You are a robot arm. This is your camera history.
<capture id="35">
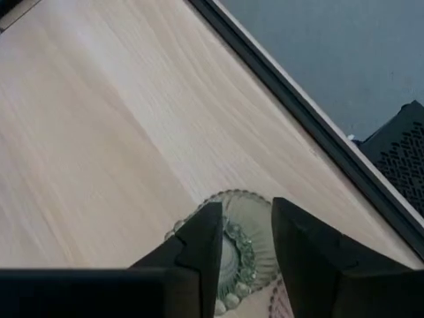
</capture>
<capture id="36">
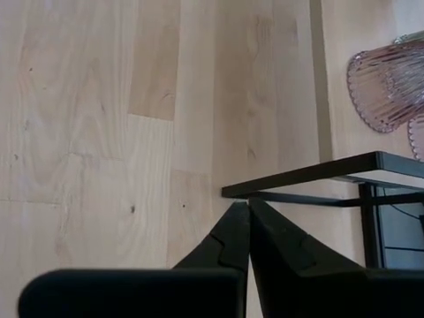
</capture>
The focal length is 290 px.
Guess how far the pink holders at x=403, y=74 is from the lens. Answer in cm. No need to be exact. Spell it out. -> twenty centimetres
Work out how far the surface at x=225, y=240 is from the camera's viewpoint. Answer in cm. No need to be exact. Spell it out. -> seven centimetres
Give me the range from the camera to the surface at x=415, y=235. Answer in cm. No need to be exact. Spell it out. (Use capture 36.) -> one hundred ninety-two centimetres
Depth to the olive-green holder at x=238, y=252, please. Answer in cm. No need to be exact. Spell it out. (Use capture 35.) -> nineteen centimetres
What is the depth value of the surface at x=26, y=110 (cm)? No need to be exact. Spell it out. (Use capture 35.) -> twenty-six centimetres
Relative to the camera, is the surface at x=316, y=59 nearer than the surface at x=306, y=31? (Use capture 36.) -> yes
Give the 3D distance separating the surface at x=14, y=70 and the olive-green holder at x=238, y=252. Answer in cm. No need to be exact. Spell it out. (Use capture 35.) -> twenty-six centimetres
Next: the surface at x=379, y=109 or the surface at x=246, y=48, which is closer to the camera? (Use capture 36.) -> the surface at x=379, y=109
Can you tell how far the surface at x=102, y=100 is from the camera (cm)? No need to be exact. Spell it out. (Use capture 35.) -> twenty-four centimetres
